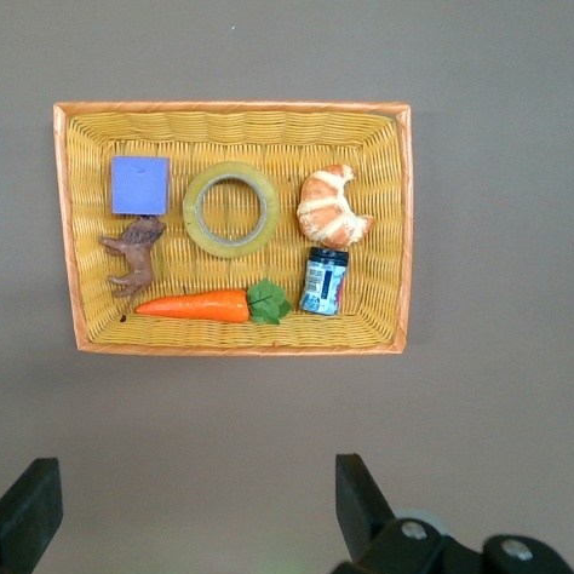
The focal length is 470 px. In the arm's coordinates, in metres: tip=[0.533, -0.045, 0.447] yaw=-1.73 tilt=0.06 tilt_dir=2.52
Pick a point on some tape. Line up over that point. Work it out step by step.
Tape: pixel (229, 170)
Spot straight below the gripper: (227, 281)
Offset right in the image ≈ 0.004 m
Offset up in the image ≈ 0.136 m
Image right, in the arm's axes = (cos(yaw), sin(yaw)) = (cos(-1.73), sin(-1.73)) = (-0.159, -0.987)
Image up, in the arm's axes = (-sin(yaw), cos(yaw)) = (0.987, -0.159)
Move = offset right * image right + offset up * image up = 0.004 * (-0.159, -0.987) + 0.136 * (0.987, -0.159) = (0.134, -0.026) m
New position = tip + move = (0.533, -0.045) + (0.134, -0.026) = (0.667, -0.071) m
Length of the move = sqrt(0.134^2 + (-0.026)^2) = 0.136 m
Already lined up (within 0.02 m)? 0.136 >= 0.02, so no
